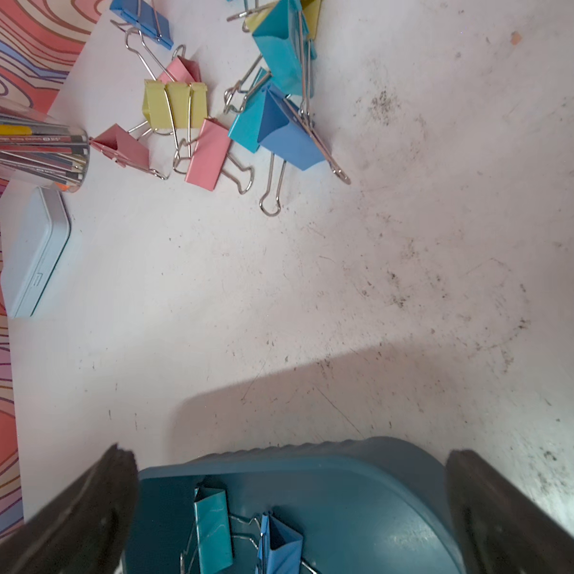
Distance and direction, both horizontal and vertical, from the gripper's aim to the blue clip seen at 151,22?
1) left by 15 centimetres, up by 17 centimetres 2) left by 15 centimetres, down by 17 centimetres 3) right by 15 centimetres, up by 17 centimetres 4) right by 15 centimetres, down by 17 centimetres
1) left by 15 centimetres, up by 17 centimetres
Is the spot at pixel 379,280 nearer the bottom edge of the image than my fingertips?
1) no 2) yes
1) no
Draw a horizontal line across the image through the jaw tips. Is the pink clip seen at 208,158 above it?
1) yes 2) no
1) yes
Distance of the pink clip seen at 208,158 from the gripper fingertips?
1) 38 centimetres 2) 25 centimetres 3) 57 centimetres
2) 25 centimetres
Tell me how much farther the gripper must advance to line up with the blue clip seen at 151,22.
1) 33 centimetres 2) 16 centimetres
1) 33 centimetres
